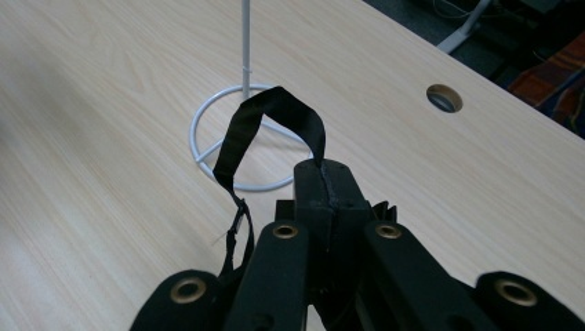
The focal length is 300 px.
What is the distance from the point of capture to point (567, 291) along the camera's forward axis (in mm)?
285

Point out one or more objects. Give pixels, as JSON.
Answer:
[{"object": "black strap", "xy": [276, 120]}]

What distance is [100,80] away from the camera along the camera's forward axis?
1.102 ft

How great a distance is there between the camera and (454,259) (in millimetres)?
286

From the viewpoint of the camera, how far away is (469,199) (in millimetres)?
320

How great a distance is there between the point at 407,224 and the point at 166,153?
0.25 m

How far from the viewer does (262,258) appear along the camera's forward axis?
6.4 centimetres

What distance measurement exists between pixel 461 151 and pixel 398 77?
124 mm

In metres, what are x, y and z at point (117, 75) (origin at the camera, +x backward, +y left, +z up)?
(-0.342, 0.200, 0.104)

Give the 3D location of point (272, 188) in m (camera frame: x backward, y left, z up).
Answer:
(-0.293, 0.019, -0.023)

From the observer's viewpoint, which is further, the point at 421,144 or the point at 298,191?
the point at 421,144

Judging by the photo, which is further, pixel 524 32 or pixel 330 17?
pixel 524 32

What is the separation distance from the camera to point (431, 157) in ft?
1.11

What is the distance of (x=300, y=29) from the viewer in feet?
1.38

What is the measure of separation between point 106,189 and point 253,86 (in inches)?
7.36

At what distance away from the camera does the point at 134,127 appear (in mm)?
311

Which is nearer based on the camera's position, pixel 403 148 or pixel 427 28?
pixel 403 148

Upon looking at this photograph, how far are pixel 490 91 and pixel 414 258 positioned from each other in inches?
17.29
